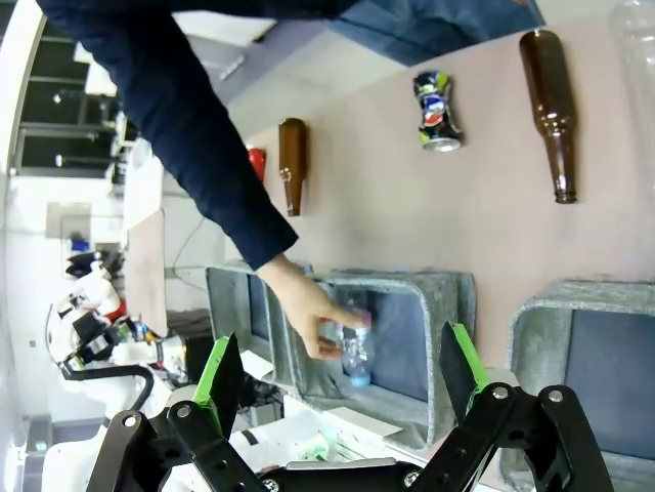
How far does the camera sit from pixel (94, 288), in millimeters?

1743 millimeters

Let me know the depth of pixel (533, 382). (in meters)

0.35 meters

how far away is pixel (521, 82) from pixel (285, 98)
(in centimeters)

216 centimeters

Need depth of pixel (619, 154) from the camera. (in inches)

11 inches

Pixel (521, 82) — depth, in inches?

15 inches

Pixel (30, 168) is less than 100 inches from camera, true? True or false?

False

